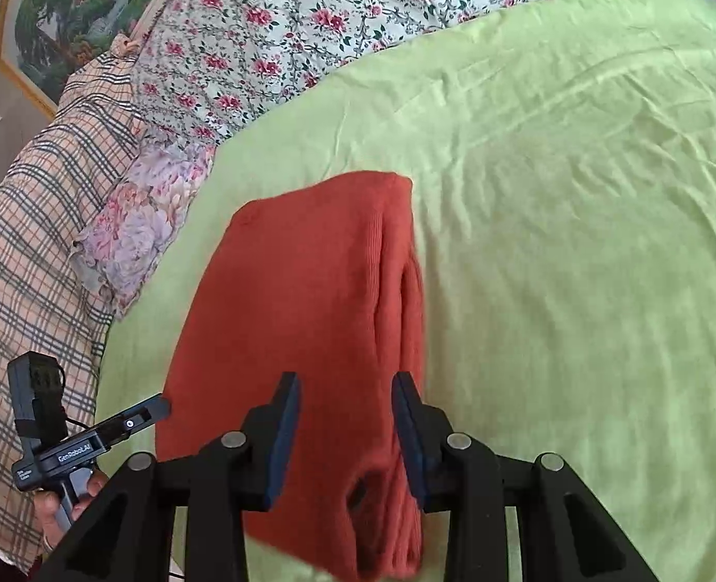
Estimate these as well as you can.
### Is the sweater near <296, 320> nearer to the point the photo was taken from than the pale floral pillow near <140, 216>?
Yes

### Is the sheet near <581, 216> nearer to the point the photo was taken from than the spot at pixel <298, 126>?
Yes

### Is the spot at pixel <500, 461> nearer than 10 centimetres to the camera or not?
Yes

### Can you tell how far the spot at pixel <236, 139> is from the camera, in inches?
Approximately 23.1 inches

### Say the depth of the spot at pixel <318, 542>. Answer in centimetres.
Approximately 11.5 centimetres

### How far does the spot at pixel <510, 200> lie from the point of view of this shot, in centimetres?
Approximately 19.8 centimetres

